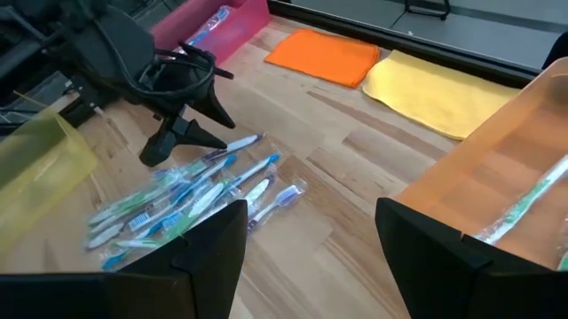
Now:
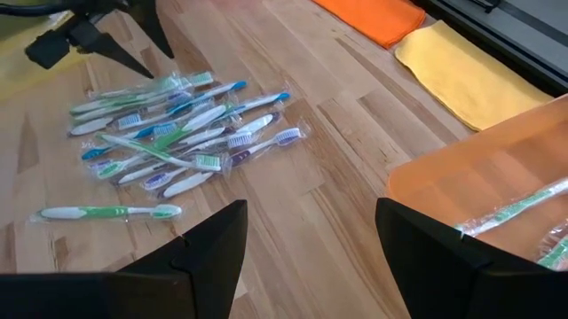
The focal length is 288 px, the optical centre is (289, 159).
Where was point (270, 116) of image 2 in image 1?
[266, 181]
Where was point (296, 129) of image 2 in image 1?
[293, 186]
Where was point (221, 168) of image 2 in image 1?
hidden
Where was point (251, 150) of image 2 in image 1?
[257, 218]
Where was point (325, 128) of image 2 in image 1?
[319, 177]
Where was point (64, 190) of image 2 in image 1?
hidden
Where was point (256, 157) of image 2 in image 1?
[263, 223]
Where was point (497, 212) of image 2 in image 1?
[506, 214]
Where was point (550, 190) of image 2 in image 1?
[548, 179]
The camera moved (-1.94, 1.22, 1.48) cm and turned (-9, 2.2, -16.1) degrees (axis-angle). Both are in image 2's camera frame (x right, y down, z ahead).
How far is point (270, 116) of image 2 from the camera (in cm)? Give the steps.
Same point in image 1: (266, 181)
Lens distortion: small
Corrected for the turn = (266, 181) rotated by (9, -2.2, 16.1) degrees = (256, 127)
Disparity in x = 256 - 270 = -14 px
Pixels from centre = 256 - 289 = -33 px
Depth = (focal length * move right - pixels from centre * move ahead) / disparity = (288 * (-1.94) - (-33) * 1.48) / (-14) = (-558.72 - (-48.84)) / (-14) = -509.88 / (-14) = 36.4 cm
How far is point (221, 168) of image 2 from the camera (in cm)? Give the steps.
Same point in image 1: hidden, so can't triangulate
Depth ≈ 33.9 cm
